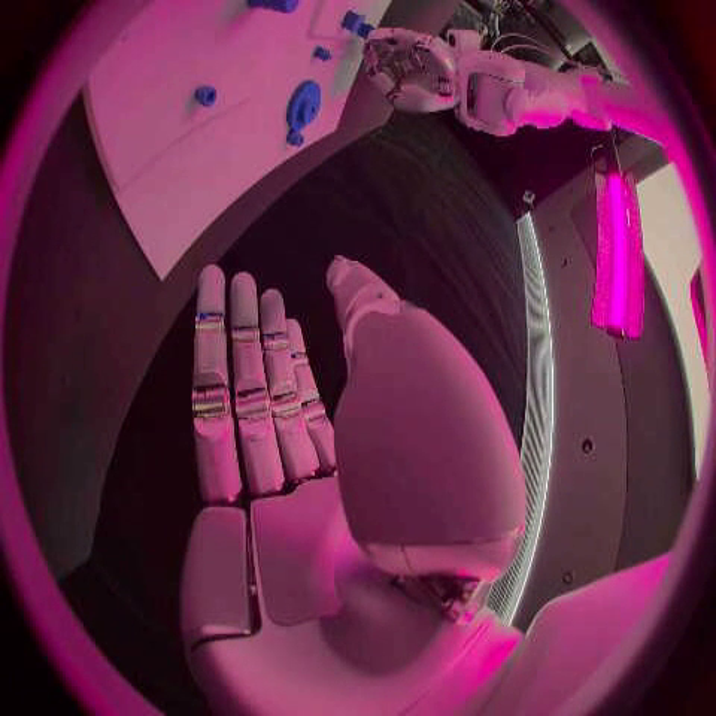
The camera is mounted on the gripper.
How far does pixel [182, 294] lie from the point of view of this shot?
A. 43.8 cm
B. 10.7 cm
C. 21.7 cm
C
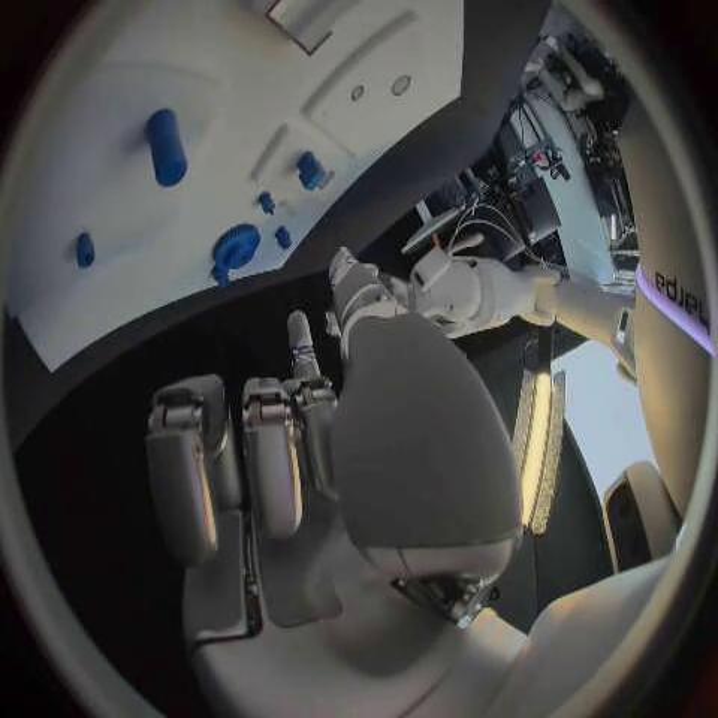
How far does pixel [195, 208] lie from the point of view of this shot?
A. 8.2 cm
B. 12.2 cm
B
